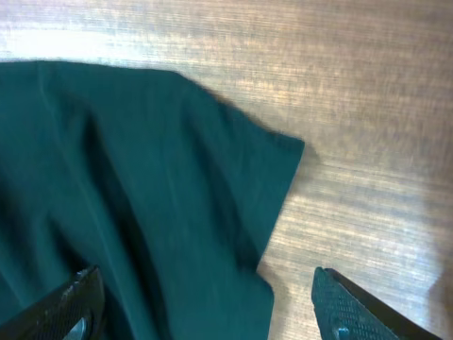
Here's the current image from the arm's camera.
Measured only along the gripper's pointing direction, how far away from the fingertips is the fabric at (91, 166) in m? Tell me briefly.
Answer: Around 0.119 metres forward.
In order to align with the fabric at (91, 166), should the arm translate left or right? Tell me briefly.
Answer: Left for the fabric at (91, 166).
